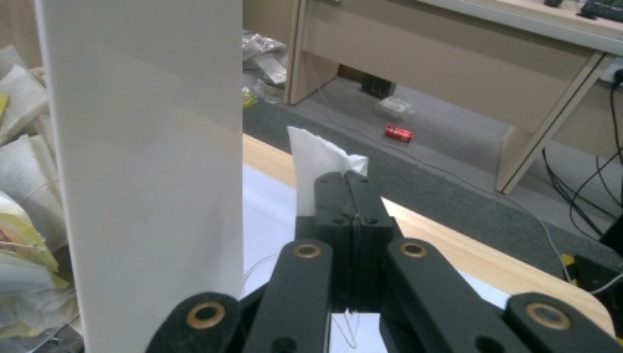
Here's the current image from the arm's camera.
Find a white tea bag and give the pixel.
<316, 162>
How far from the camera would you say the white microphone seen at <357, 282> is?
White microphone not visible.
